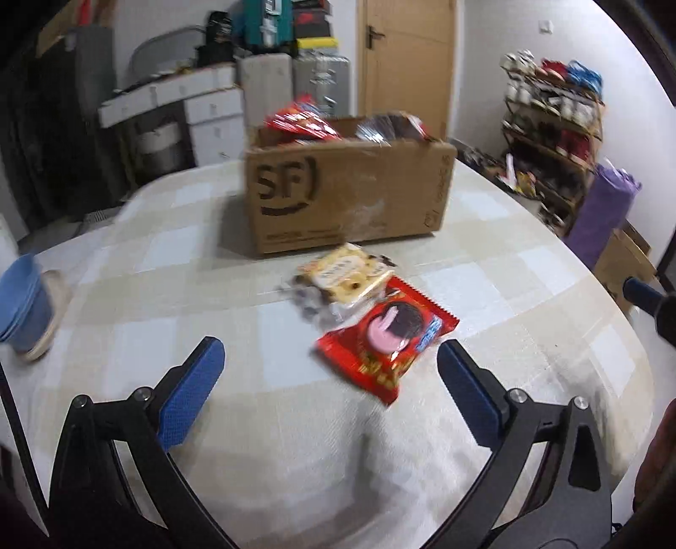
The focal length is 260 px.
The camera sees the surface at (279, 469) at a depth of 11.4cm.
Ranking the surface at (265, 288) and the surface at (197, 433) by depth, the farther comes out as the surface at (265, 288).
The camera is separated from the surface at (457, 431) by 12.6cm.
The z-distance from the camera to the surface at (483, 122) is 213.7cm.
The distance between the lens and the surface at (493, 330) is 18.1cm.
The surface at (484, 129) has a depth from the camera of 214.9cm.
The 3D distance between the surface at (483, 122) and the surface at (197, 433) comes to 310.4cm.
